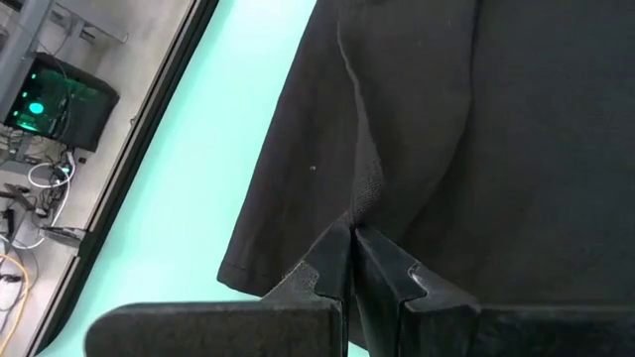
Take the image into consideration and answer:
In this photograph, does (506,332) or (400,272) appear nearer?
(506,332)

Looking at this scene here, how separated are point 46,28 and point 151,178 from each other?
10.435ft

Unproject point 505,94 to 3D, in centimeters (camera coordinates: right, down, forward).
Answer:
(9.2, -4.3, 15.9)

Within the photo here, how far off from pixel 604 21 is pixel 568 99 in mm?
47

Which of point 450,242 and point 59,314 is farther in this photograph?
point 59,314

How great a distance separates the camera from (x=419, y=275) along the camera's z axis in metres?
0.068

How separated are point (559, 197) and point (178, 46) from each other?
373mm

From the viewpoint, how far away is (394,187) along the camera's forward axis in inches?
5.97

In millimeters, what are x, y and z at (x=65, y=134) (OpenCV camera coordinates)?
(-1816, -333, 2268)

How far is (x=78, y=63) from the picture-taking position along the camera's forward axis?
2727 mm

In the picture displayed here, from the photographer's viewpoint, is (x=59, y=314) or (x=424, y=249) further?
(x=59, y=314)

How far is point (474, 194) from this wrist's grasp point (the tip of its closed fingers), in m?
0.077

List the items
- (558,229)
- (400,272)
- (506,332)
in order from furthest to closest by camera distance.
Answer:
(558,229) → (400,272) → (506,332)

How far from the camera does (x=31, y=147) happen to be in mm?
2406

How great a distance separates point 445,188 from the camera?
0.519ft

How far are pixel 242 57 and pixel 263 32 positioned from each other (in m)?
0.030

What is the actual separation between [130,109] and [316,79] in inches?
99.12

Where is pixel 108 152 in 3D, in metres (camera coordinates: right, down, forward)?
(-1.518, -0.207, 2.283)

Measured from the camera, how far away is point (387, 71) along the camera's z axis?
0.173 m

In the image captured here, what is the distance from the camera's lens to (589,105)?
0.143 m

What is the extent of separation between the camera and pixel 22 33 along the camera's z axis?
6.951ft

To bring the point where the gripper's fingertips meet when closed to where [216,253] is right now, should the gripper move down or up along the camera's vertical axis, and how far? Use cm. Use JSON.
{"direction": "down", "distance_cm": 3.8}

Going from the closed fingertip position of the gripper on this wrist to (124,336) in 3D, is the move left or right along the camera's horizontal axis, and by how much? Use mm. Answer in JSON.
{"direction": "left", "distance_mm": 32}

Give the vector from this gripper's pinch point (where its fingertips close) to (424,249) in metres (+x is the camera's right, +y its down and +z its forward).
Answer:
(0.040, 0.014, 0.046)

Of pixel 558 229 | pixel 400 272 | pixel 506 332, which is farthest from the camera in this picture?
pixel 558 229

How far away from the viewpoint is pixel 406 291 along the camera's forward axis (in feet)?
0.203

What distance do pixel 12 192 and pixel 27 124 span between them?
895mm
